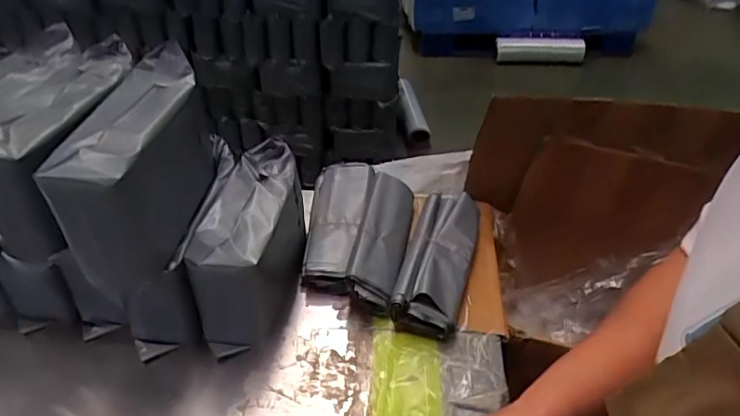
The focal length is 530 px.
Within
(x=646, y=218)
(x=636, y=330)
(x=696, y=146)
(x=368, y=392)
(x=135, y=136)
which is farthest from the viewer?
(x=646, y=218)

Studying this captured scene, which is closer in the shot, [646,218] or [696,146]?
[696,146]

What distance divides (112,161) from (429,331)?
0.343 metres

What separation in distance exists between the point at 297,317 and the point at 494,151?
30.4cm

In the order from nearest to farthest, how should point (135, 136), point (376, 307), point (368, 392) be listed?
point (135, 136), point (368, 392), point (376, 307)

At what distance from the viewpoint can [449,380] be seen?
53.4 cm

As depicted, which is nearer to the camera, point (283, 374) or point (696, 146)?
point (283, 374)

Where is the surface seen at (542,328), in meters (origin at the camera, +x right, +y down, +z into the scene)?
(0.265, 0.185, 0.820)

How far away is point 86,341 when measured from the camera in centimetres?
57.4

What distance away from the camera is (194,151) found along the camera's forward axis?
55.4 centimetres

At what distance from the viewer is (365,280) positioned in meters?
0.568

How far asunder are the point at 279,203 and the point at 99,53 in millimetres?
250

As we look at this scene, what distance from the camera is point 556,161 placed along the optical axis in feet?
2.208

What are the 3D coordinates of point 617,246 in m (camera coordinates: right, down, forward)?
(0.342, 0.053, 0.737)

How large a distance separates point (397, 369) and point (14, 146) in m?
0.409

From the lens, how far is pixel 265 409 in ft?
1.696

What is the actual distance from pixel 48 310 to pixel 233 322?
208 millimetres

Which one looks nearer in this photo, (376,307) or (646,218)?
(376,307)

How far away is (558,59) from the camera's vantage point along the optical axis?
143.8 cm

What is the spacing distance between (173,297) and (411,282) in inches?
9.43

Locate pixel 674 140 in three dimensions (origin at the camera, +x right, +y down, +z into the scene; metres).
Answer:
(0.368, -0.082, 0.645)

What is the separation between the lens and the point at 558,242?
72.1 cm

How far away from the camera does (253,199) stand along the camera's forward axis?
22.33 inches
